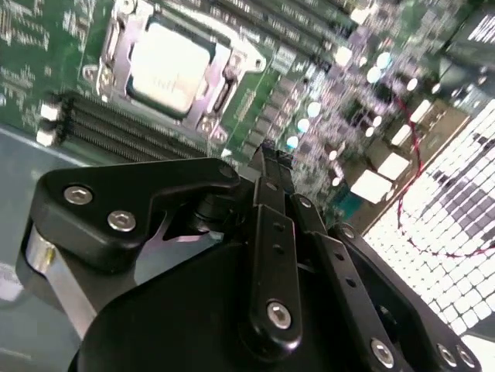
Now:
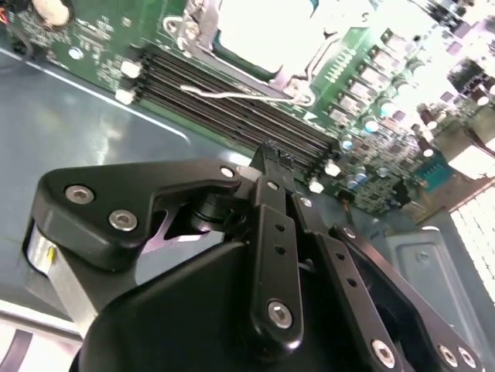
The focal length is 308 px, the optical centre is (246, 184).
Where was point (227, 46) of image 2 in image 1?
[140, 90]
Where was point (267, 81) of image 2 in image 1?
[181, 121]
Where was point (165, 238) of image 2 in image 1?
on the gripper
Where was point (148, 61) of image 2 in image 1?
[66, 105]
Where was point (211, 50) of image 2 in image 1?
[126, 94]
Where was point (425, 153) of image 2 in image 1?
[333, 182]
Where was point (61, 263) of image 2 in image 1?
on the gripper
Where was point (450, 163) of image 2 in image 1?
[351, 188]
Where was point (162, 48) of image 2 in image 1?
[83, 94]
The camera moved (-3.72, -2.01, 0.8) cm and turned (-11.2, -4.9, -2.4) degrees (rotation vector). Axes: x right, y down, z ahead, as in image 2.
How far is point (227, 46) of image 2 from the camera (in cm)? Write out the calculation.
In image 1: (140, 90)
Lens distortion: small
Corrected for the turn = (140, 90) rotated by (11.2, 4.9, 2.4) degrees = (167, 18)
Shift in x = 167 - 227 = -60 px
Pixels from centre = 167 - 246 = -79 px
Depth = (focal length * move right - pixels from centre * move ahead) / shift = (308 * (-3.72) - (-79) * 0.8) / (-60) = (-1145.76 - (-63.2)) / (-60) = -1082.56 / (-60) = 18.0 cm
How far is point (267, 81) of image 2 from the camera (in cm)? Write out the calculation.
In image 1: (181, 121)
Lens distortion: small
Corrected for the turn = (181, 121) rotated by (11.2, 4.9, 2.4) degrees = (209, 54)
Shift in x = 209 - 267 = -58 px
Pixels from centre = 209 - 246 = -37 px
Depth = (focal length * move right - pixels from centre * move ahead) / shift = (308 * (-3.72) - (-37) * 0.8) / (-58) = (-1145.76 - (-29.6)) / (-58) = -1116.16 / (-58) = 19.2 cm
